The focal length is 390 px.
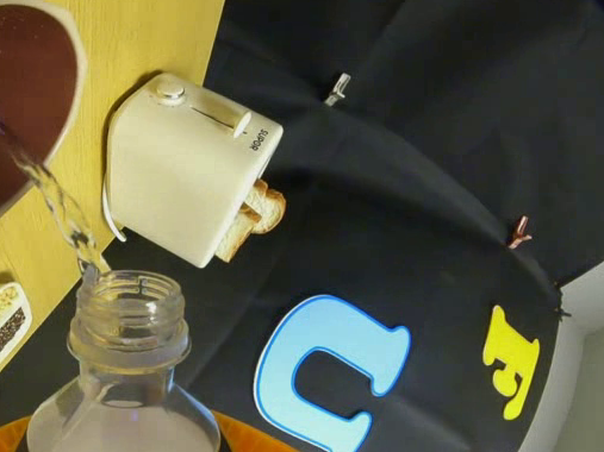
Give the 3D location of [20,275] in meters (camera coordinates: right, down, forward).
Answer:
(-0.305, 0.062, 0.345)

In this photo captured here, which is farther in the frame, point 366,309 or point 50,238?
point 366,309

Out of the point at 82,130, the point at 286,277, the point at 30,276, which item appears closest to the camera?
the point at 82,130

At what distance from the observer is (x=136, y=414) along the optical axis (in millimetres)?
89

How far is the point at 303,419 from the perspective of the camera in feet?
1.965

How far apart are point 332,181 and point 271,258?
34.2cm

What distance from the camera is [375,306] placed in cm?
80.3

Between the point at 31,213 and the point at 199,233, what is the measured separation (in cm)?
18.5

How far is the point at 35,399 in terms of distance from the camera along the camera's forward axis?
1.338ft

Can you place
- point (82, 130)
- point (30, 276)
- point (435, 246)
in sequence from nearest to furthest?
point (82, 130) < point (30, 276) < point (435, 246)

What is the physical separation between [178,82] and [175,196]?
0.146 meters

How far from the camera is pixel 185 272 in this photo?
634 millimetres

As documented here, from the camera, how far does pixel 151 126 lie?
1.123ft

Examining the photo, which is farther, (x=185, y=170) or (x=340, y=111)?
(x=340, y=111)

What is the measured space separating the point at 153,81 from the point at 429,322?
0.790m

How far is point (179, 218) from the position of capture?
1.358 feet

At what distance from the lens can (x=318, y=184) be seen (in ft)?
3.060

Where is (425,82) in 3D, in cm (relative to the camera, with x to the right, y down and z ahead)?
(36.4, -41.1, 92.8)

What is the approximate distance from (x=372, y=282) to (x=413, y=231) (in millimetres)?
255

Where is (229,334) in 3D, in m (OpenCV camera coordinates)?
(-0.112, 0.204, 0.613)

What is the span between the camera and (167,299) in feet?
0.305

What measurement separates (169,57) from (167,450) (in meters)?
0.459

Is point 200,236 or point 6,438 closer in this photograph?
point 6,438
